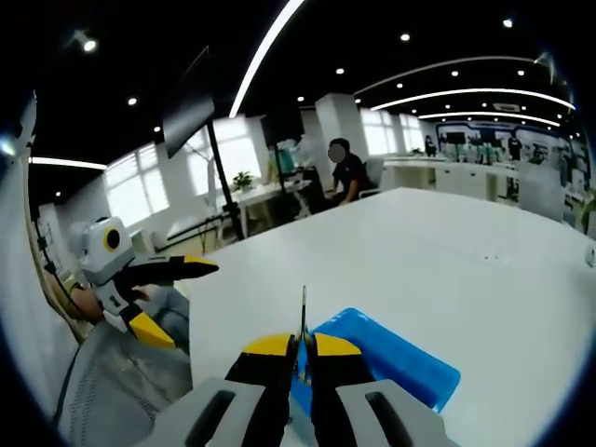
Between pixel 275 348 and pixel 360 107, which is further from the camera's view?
pixel 360 107

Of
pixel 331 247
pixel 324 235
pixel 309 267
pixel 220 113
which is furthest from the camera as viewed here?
pixel 220 113

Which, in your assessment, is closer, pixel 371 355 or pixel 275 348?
pixel 275 348

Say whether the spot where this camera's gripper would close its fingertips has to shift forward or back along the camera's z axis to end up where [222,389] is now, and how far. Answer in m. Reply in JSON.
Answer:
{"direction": "back", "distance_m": 0.078}

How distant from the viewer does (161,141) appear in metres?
2.88

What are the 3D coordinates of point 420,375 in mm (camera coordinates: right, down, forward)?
(125, 144, 140)

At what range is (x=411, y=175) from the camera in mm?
2739

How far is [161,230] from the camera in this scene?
10.860 feet

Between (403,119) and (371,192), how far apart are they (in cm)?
463.6

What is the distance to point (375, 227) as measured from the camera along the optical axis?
58.5 cm

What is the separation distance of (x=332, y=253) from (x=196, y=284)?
37.7cm

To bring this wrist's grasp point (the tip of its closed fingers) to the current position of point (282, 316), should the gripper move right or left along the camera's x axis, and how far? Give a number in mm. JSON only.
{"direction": "left", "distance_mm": 35}

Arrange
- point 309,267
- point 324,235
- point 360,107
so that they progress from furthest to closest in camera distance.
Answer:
1. point 360,107
2. point 324,235
3. point 309,267

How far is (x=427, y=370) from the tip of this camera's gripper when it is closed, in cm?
14.1

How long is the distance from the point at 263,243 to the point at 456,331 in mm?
601

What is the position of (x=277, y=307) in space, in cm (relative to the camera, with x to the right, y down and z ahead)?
(-4.3, 12.6, 34.3)

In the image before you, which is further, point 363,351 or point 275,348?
point 363,351

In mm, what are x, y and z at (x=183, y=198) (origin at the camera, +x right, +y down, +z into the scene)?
(-2332, -795, 3381)

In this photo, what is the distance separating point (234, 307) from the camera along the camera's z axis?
362 mm

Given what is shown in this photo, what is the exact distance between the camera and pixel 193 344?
274 millimetres

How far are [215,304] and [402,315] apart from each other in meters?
0.36

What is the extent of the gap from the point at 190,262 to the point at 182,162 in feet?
13.22

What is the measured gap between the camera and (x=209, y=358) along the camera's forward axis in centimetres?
24.4

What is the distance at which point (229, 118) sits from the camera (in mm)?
3352

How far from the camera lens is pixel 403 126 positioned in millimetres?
4563

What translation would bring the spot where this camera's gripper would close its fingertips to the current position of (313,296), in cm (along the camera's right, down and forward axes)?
(1.9, 4.5, 22.7)

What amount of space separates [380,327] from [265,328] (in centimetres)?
18.7
